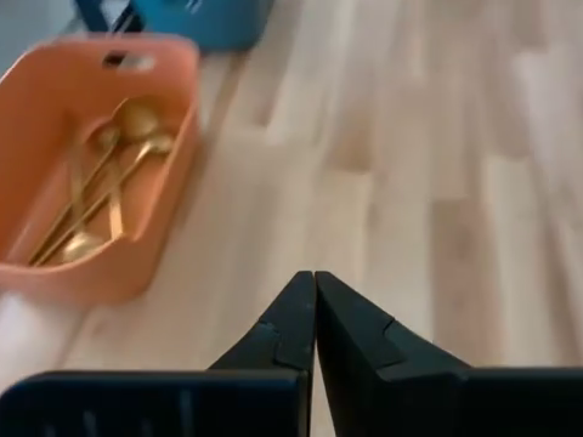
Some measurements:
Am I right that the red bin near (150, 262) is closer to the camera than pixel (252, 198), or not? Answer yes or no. Yes.
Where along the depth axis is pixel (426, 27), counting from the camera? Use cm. 42.5 centimeters.
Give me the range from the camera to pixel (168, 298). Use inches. 10.5 inches.
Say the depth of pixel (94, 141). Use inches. 13.6 inches.
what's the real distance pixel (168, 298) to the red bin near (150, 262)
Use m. 0.027 meters.
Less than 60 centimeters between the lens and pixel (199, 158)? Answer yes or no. Yes.
